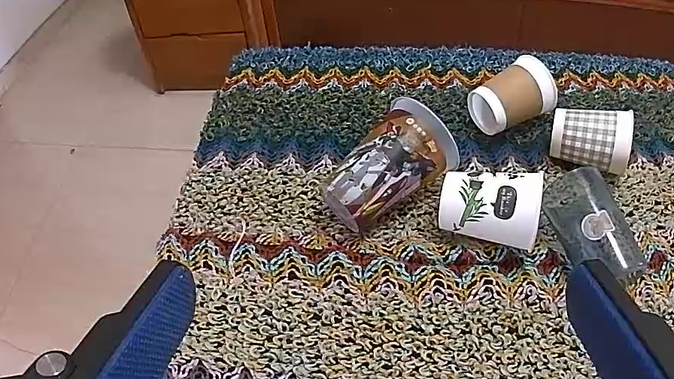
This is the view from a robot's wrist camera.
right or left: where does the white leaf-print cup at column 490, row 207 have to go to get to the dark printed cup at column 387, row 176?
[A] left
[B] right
A
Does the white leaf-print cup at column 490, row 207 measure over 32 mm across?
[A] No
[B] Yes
B
